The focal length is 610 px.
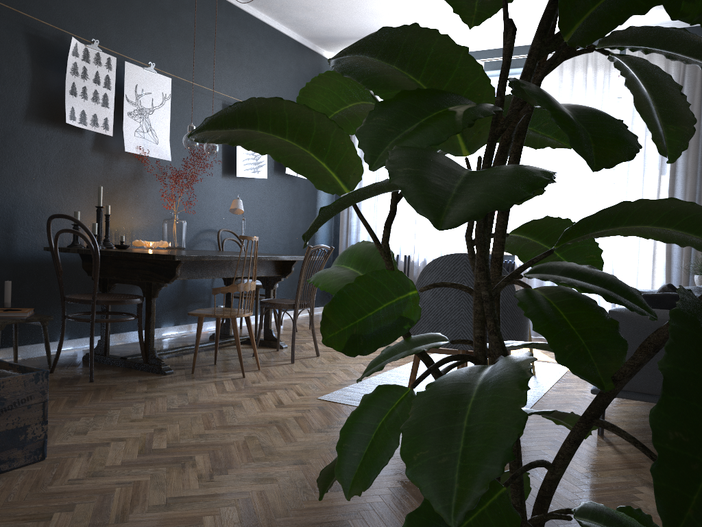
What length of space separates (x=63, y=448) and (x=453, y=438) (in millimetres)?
2244

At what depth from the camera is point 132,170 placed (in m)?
4.61

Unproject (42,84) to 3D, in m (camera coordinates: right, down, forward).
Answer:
(-1.99, -1.22, 3.93)

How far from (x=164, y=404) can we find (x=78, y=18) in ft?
9.15

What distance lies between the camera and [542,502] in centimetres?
71

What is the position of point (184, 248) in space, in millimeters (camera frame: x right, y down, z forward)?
(-1287, -194, 4686)

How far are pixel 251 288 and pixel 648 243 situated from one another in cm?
381

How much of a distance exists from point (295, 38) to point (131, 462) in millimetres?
5210

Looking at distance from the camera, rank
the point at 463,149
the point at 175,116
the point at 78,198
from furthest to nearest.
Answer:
1. the point at 175,116
2. the point at 78,198
3. the point at 463,149

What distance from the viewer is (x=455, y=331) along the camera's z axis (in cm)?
286

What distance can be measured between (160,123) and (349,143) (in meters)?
4.33

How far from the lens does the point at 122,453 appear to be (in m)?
2.29

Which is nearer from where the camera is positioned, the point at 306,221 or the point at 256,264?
the point at 256,264

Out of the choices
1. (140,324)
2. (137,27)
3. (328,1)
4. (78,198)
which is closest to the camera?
(140,324)

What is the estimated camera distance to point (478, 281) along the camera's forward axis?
72 cm

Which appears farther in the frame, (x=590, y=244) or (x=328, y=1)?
(x=328, y=1)

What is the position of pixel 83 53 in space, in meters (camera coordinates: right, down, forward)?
(-1.79, -1.47, 4.06)

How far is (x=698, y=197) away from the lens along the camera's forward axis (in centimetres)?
536

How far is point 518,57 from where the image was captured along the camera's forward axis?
6077 millimetres

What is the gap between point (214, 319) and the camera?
553cm

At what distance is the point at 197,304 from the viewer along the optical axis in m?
5.33

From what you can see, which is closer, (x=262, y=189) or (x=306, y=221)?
(x=262, y=189)

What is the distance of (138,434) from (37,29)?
9.26 feet
